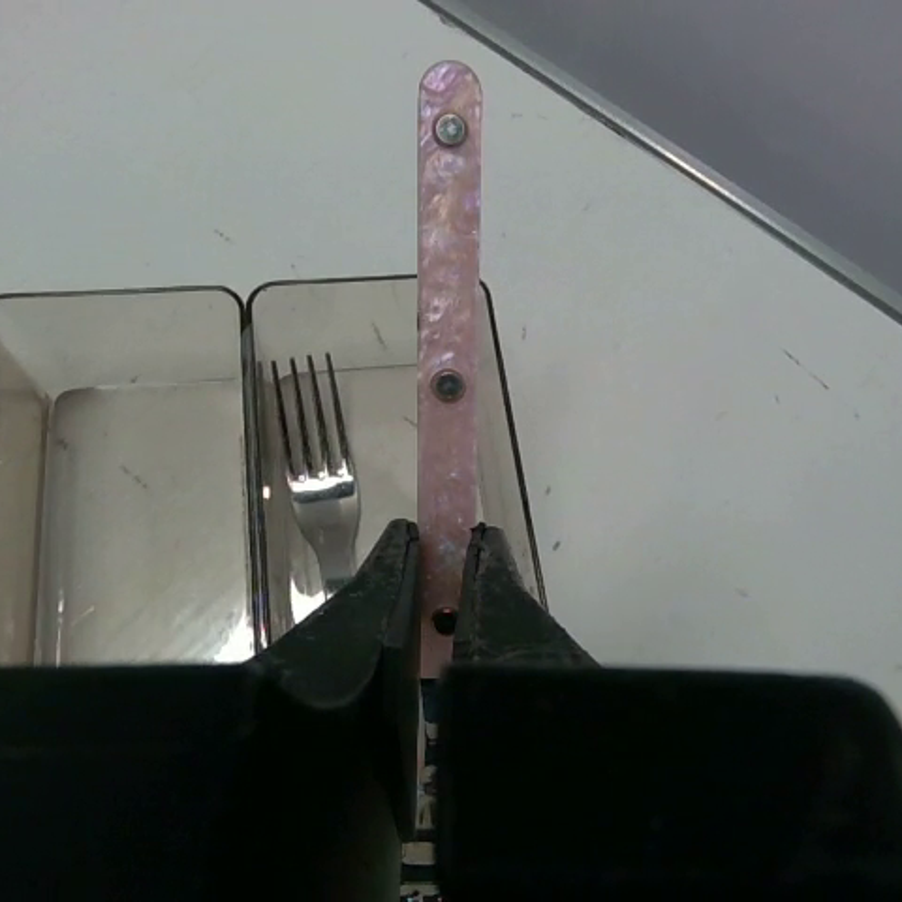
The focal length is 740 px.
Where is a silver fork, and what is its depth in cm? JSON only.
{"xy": [324, 480], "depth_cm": 26.5}
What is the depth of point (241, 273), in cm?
30.0
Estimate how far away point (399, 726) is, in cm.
10.2
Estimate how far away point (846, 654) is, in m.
0.277
